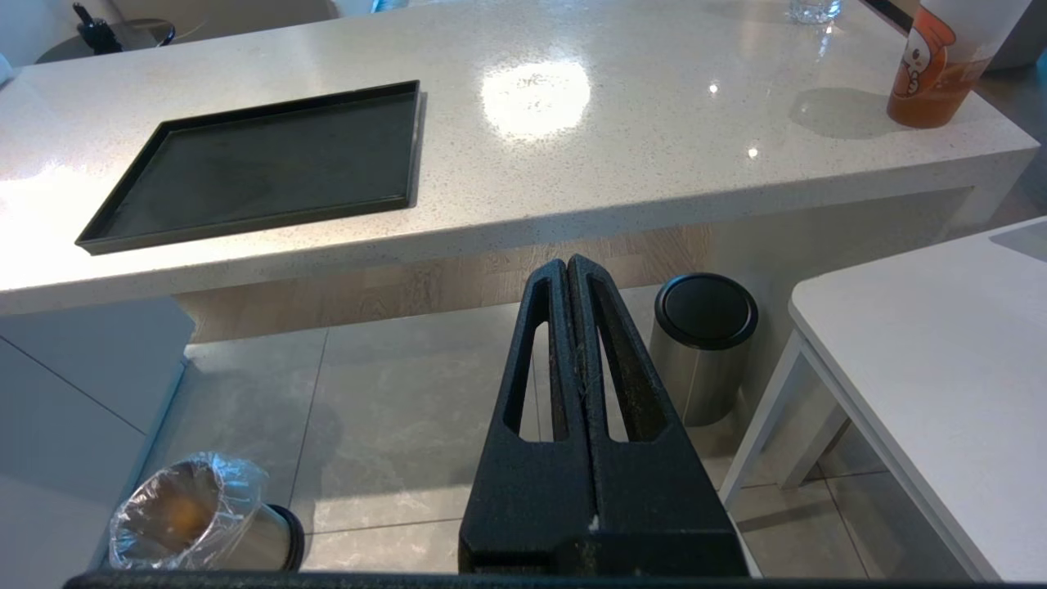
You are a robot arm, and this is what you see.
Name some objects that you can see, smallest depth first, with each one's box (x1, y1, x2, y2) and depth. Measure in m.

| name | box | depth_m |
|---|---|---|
| plastic cup | [887, 0, 1031, 128] | 0.463 |
| white side table | [720, 218, 1047, 582] | 0.467 |
| black rectangular tray | [75, 80, 420, 254] | 0.609 |
| clear plastic bag | [109, 452, 268, 570] | 1.023 |
| metal trash can | [649, 273, 758, 426] | 1.034 |

